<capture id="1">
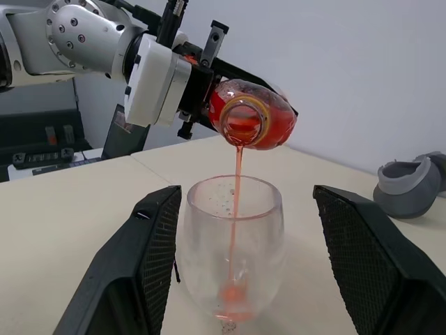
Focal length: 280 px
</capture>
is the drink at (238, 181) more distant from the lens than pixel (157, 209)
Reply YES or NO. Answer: YES
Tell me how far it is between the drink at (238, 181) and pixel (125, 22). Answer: 5.8 inches
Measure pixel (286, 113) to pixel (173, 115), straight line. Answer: 2.9 inches
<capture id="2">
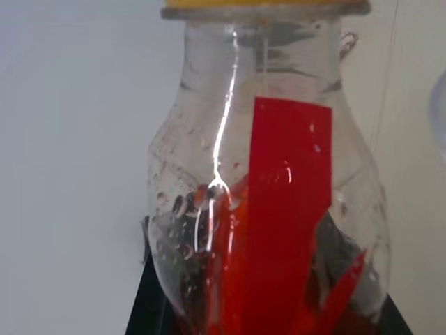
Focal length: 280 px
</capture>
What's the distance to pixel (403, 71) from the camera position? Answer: 13.3 inches
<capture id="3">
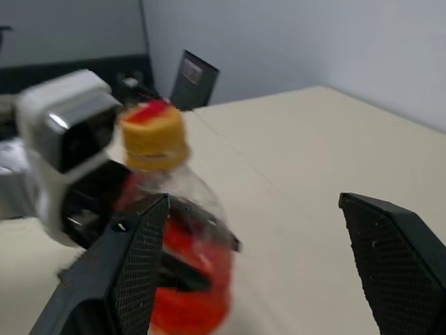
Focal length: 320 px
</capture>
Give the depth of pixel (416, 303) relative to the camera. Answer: 2.6 inches
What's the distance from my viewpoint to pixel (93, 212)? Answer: 6.9 inches
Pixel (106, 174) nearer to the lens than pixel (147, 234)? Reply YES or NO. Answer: NO
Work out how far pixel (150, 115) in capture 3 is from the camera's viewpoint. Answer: 5.3 inches
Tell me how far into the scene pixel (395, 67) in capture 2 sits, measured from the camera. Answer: 13.9 inches
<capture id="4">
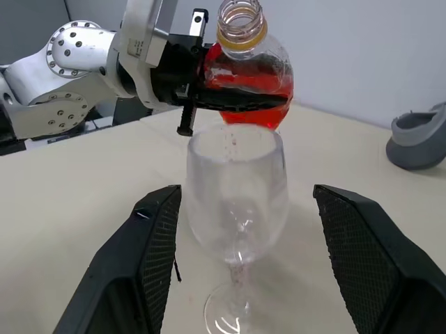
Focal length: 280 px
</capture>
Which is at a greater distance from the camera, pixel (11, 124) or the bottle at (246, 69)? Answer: pixel (11, 124)
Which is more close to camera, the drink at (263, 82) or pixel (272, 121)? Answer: the drink at (263, 82)
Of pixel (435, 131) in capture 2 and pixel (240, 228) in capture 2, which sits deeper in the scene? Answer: pixel (435, 131) in capture 2
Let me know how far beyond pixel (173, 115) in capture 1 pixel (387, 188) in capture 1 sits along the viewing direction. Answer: 10.3 inches
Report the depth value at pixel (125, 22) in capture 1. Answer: 8.0 inches
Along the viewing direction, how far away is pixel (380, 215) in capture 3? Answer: 3.1 inches
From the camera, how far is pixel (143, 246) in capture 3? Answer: 3.1 inches
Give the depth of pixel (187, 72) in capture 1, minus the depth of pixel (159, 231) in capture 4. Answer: 3.3 inches
